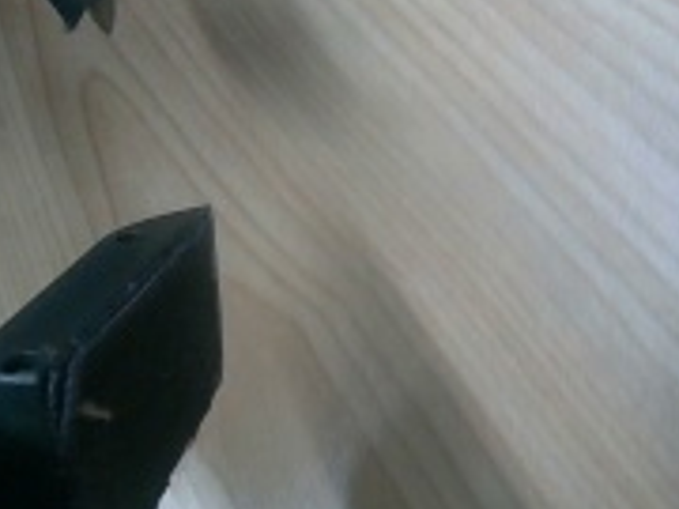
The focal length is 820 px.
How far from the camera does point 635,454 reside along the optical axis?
0.360 feet

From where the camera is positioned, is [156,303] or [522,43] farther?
[522,43]

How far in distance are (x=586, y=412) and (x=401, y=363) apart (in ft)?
0.096

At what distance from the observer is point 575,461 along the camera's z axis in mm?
112

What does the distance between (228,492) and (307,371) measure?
0.069 feet

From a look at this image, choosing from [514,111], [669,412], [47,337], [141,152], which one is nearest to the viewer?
[47,337]

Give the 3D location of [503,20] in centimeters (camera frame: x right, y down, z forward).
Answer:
(3.2, -4.5, 15.3)

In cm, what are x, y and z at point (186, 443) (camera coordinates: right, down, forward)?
(-1.5, 1.9, 8.9)

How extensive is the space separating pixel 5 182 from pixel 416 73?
85 millimetres

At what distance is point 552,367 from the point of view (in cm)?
11.9

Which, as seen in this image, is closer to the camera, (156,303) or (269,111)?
(156,303)

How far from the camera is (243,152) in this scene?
0.157m

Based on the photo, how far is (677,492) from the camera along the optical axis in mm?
106

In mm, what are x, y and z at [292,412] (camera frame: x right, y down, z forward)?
(-7, 24, 130)

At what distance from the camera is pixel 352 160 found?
0.149 meters

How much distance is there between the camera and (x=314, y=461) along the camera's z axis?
0.125 metres

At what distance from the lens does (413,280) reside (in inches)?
5.26

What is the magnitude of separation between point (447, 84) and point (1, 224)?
9.0 cm

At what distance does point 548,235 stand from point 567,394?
27mm

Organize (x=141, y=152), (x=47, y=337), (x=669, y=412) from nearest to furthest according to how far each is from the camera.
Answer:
1. (x=47, y=337)
2. (x=669, y=412)
3. (x=141, y=152)

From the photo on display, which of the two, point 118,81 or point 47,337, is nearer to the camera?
point 47,337

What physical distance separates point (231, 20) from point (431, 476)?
10.6 cm

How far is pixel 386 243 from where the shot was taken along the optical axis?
13.8 centimetres
